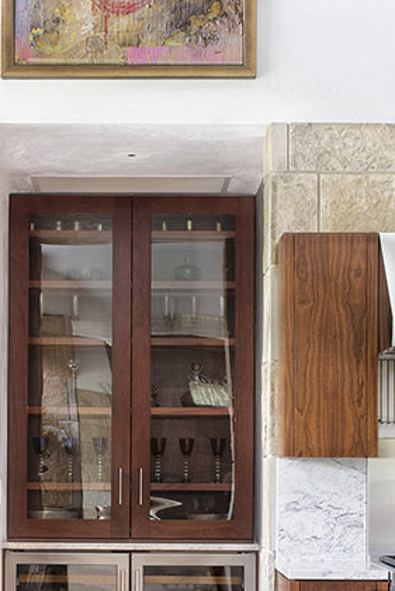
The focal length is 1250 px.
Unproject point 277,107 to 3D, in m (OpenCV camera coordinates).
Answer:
(0.30, -0.71, 4.80)

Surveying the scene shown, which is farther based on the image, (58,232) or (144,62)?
(58,232)

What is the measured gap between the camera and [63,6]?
4.77 meters

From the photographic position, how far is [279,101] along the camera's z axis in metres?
4.79

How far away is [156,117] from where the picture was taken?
15.6ft

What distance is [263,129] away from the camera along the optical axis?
482 cm

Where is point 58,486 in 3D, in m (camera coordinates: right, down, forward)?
(-0.64, 0.88, 5.70)

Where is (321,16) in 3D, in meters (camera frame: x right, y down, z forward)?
(0.47, -1.06, 4.83)

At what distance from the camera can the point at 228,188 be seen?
5798mm

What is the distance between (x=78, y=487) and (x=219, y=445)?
2.25ft

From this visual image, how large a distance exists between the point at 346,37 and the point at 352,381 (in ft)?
4.41

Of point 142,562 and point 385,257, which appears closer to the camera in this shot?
point 385,257

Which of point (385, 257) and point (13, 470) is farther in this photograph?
point (13, 470)

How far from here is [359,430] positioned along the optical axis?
14.5ft

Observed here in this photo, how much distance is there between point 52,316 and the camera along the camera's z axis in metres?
5.80

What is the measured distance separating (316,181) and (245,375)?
1.33 m

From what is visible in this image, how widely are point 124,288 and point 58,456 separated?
84 centimetres

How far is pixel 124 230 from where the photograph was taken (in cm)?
585

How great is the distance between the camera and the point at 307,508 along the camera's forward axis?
15.2ft

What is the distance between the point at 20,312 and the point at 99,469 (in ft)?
2.68

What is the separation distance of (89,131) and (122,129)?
131 millimetres
